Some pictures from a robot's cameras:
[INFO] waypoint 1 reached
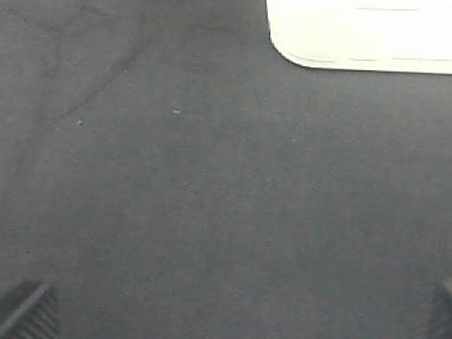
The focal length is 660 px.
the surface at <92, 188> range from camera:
39.0 centimetres.
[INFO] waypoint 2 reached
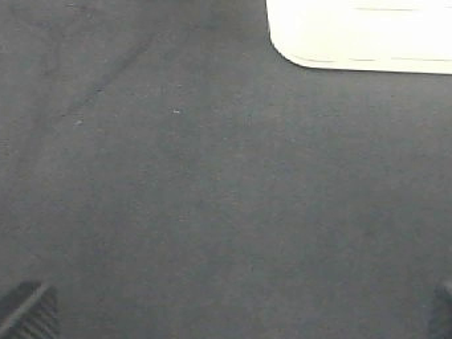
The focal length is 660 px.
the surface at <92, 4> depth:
47.5 centimetres.
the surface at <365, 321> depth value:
34.2 centimetres.
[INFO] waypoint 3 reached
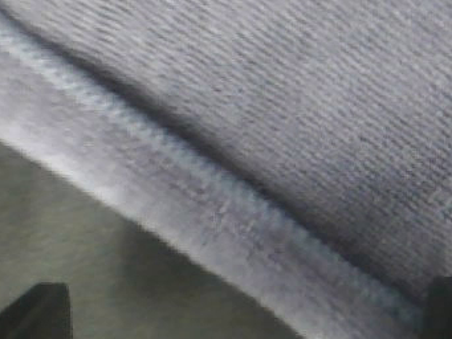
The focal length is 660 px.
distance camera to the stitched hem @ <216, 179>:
12.9 centimetres.
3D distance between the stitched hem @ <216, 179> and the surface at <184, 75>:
2.1 centimetres.
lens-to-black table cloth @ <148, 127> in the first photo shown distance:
41.3 centimetres.
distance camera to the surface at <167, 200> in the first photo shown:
38.4 centimetres.
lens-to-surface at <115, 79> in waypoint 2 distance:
43.5 centimetres.
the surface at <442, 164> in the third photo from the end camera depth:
39.2 centimetres.
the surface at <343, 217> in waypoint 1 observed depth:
37.5 centimetres.
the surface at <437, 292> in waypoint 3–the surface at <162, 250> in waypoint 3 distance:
5.8 centimetres.
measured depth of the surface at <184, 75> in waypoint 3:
12.8 centimetres.
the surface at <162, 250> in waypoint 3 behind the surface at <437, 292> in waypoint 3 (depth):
2.9 centimetres.
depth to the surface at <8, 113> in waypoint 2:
42.2 centimetres.
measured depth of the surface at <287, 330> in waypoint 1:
34.1 centimetres.
